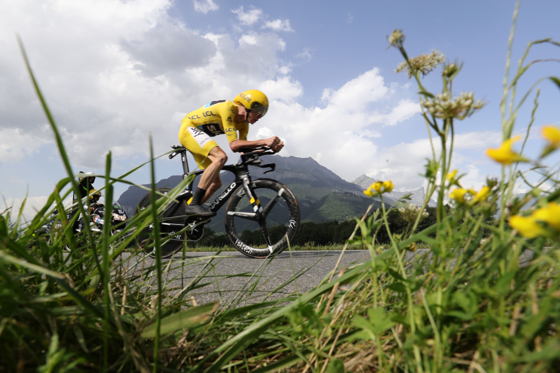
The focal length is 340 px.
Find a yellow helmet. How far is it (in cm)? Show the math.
Position in the image: (253, 101)
Endpoints: (236, 95), (267, 107)
Size in the image = √((267 - 236)² + (107 - 95)²) = 33 px
True size ≈ 28.9 cm
Distance from the camera = focal length · true size / size in the image = 340 · 28.9 / 33 = 297.8 cm
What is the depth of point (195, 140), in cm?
287.7
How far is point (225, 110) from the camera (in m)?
2.832
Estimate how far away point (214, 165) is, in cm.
282.4
